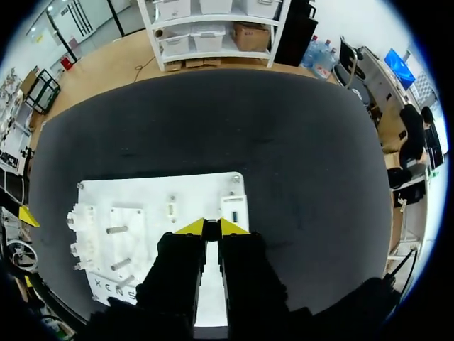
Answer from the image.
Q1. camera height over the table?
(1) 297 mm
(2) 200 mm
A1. 2

